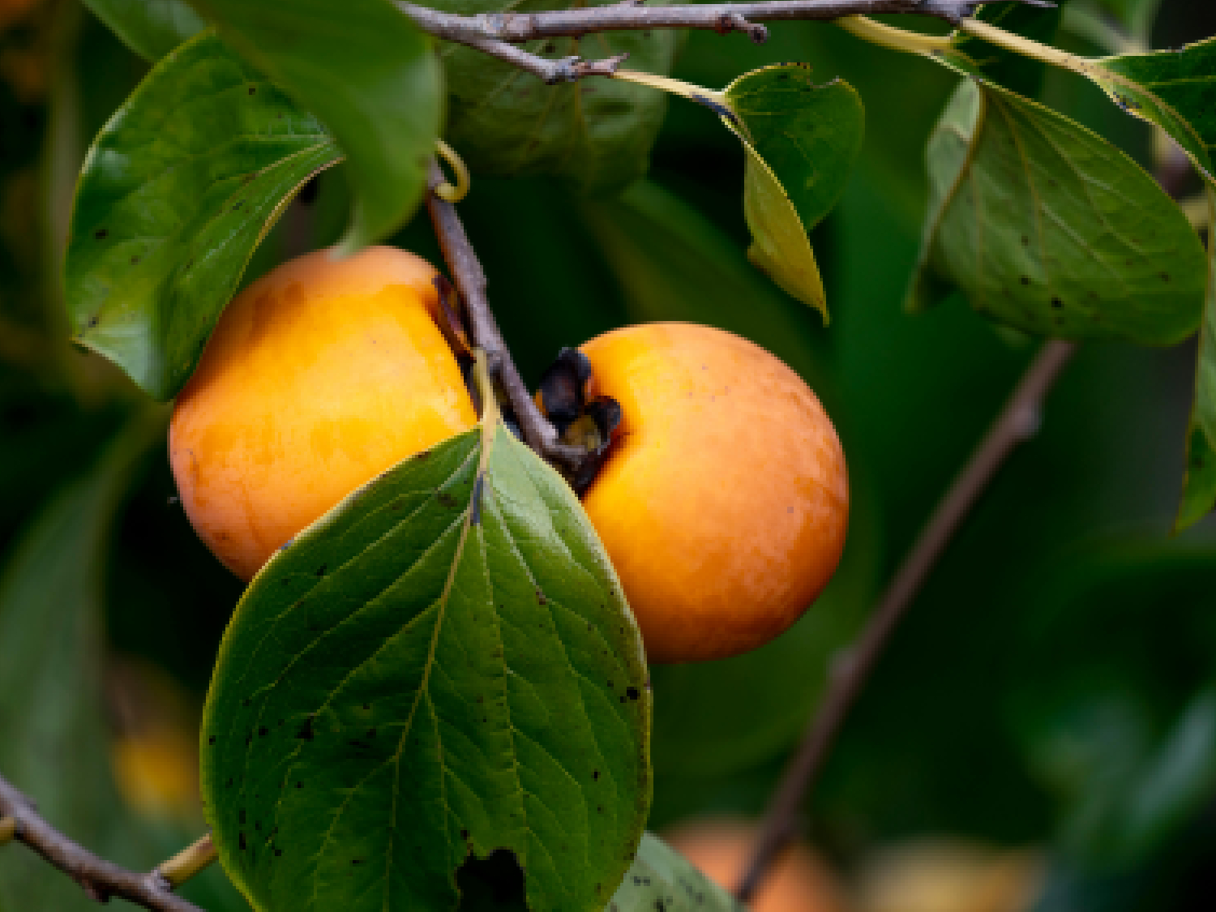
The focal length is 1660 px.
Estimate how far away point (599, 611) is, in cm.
26.9
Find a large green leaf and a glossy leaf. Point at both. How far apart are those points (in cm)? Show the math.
Large green leaf: at (181, 207), depth ~ 28.7 cm
Glossy leaf: at (431, 698), depth ~ 28.2 cm
Gap across the image ~ 9.5 cm
Depth gap = 28.7 - 28.2 = 0.5 cm
Total distance = sqrt(gap across the image**2 + depth gap**2) = sqrt(9.5**2 + 0.5**2) = 9.5 cm
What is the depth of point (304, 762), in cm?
28.7
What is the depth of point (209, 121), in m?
0.285
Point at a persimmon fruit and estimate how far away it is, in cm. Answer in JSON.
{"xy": [310, 396], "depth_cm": 27.5}
